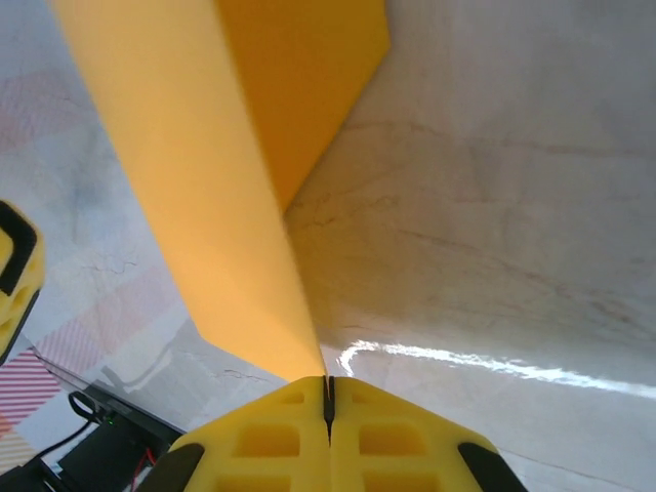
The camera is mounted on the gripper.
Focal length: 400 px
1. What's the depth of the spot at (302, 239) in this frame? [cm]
11.0
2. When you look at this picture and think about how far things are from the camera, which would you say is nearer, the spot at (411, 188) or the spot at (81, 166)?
spot at (411, 188)
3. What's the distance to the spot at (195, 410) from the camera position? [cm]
26.2
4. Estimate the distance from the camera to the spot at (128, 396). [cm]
36.7
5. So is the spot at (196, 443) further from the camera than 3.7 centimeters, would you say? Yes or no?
yes
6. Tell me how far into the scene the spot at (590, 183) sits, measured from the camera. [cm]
6.3
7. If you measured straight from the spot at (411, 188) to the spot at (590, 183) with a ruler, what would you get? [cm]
3.1
